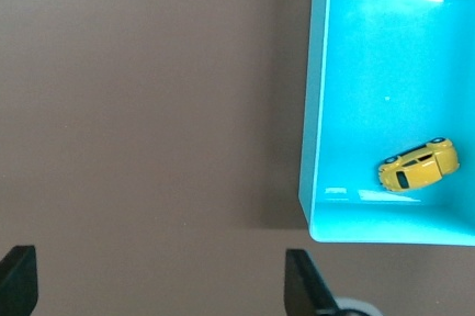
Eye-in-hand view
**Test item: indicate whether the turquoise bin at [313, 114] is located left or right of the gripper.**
Right

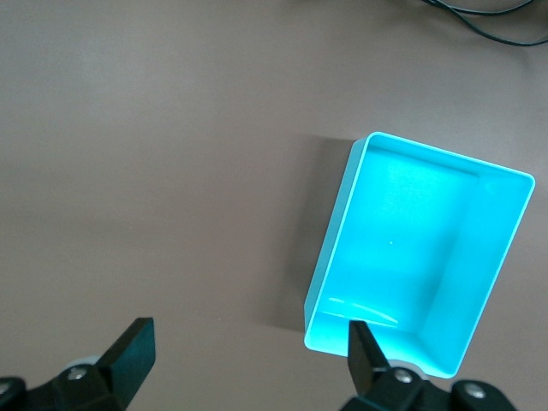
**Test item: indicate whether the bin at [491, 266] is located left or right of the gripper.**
Right

